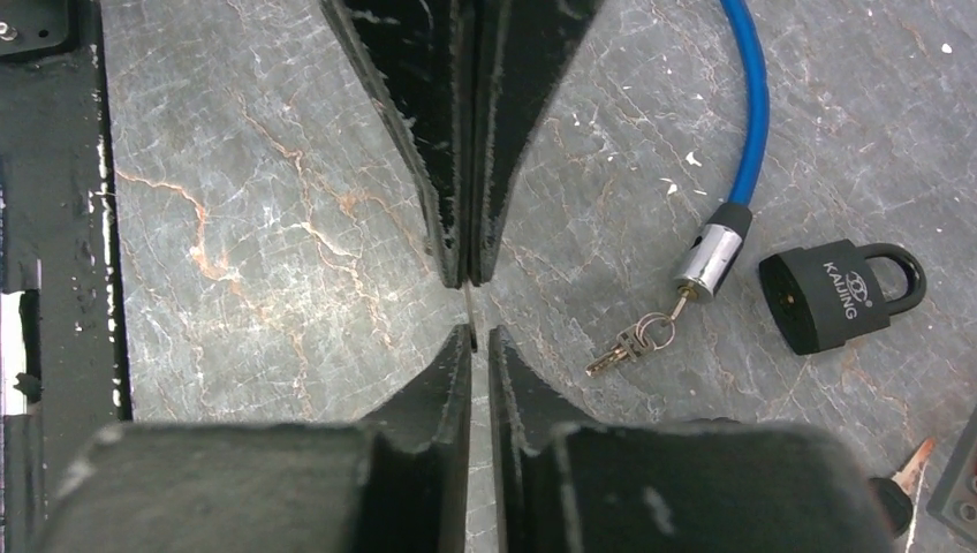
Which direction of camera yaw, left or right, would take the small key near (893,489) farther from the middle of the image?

Left.

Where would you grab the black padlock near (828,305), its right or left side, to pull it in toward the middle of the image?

Left.

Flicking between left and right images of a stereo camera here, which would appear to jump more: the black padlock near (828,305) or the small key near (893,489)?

The small key.

